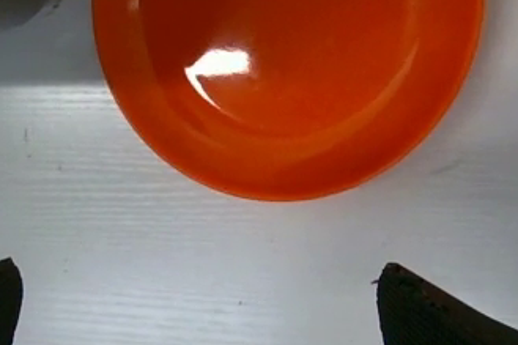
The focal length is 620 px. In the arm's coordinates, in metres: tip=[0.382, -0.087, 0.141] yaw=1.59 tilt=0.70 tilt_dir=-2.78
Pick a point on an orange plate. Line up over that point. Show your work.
Orange plate: at (290, 2)
Going straight down, the gripper lands at: (287, 183)
Error right in the picture ≈ -0.001 m
Error up in the picture ≈ 0.074 m
Picture right, in the arm's axes = (cos(yaw), sin(yaw)) = (cos(1.59), sin(1.59)) = (-0.019, 1.000)
Picture up, in the arm's axes = (-sin(yaw), cos(yaw)) = (-1.000, -0.019)
Move = error right · picture right + error up · picture up = -0.001 · (-0.019, 1.000) + 0.074 · (-1.000, -0.019) = (-0.074, -0.002) m
New position = tip + move = (0.382, -0.087) + (-0.074, -0.002) = (0.308, -0.089) m
Length of the move = √((-0.074)² + (-0.002)²) = 0.074 m
Already lined up (within 0.02 m)? 0.074 ≥ 0.02, so no
